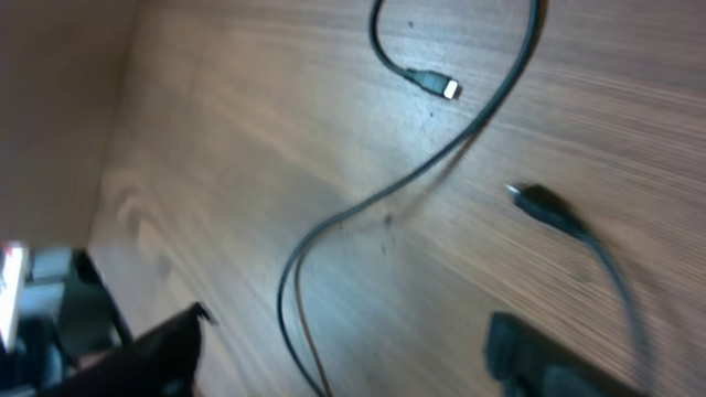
Would you say the plug near 535,199 is left or right of the gripper? Answer: right
Is the gripper going to be short of the plug near 535,199 even after moving 0.25 meters in the direction it points? (yes/no) Answer: no
